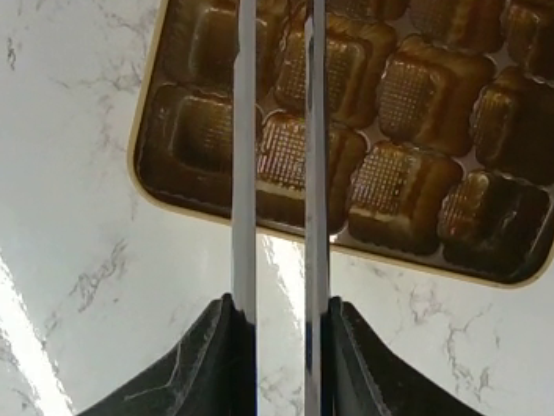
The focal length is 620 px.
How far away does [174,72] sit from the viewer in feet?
0.823

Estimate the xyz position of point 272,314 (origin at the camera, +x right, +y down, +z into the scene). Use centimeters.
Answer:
(-0.2, 5.3, 30.5)

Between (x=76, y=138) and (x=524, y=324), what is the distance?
0.810 feet

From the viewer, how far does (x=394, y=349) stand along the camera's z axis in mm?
316

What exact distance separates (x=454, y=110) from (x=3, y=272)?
21.8 cm

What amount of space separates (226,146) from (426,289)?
126 mm

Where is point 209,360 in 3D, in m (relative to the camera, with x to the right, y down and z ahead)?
(-0.011, 0.026, 0.104)

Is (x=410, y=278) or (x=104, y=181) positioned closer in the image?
(x=104, y=181)

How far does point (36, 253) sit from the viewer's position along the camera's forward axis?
0.940 feet

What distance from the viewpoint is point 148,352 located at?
0.984ft

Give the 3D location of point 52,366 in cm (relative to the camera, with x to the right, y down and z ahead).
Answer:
(-10.8, 7.7, 29.5)

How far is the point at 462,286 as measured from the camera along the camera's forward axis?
0.317 m

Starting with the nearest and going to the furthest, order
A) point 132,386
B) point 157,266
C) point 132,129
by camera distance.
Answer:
point 132,386 → point 132,129 → point 157,266

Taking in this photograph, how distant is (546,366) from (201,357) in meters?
0.283

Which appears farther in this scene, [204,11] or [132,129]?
[204,11]

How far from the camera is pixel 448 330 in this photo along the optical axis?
1.046 ft

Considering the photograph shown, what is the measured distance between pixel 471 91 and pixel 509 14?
3.4 cm

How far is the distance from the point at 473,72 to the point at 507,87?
0.019 metres

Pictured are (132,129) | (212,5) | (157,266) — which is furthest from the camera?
(157,266)

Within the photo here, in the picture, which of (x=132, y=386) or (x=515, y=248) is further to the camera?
(x=515, y=248)

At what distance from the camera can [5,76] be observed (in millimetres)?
274

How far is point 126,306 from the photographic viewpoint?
295 mm

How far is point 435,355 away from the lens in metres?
0.320
